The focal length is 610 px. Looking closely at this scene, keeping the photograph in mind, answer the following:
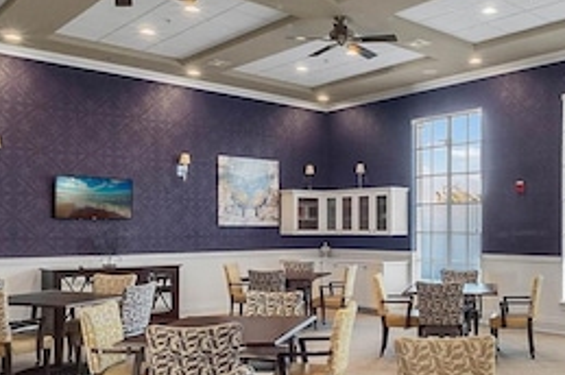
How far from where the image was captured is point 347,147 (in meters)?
11.7

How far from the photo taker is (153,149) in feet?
33.5

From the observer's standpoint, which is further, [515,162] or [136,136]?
[136,136]

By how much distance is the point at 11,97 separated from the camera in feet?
30.0

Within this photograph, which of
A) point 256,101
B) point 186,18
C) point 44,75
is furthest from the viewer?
point 256,101

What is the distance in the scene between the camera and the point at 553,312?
7.77 m

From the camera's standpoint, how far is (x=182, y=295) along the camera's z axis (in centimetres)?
1022

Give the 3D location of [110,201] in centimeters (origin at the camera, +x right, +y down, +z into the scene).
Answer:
(-238, 25, 974)

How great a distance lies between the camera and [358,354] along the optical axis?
6.81 meters

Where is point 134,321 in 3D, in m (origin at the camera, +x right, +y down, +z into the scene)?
(-1.29, 1.24, 5.97)

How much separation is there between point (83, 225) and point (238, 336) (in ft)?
21.5

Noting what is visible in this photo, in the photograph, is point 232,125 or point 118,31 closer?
point 118,31

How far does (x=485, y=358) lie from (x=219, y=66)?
7.60 metres

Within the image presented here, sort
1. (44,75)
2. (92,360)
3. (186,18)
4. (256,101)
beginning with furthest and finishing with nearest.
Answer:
(256,101)
(44,75)
(186,18)
(92,360)

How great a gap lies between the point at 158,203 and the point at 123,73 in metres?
1.99

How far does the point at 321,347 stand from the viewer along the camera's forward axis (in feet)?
22.5

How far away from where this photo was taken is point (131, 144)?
10019 millimetres

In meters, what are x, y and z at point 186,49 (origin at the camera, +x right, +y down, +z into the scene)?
(-1.22, -1.89, 9.18)

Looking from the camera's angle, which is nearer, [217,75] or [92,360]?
[92,360]

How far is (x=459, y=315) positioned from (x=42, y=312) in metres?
4.00

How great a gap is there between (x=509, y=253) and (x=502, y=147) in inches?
63.2

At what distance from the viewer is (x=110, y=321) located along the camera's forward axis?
15.8 ft

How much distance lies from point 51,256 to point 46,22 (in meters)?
3.12
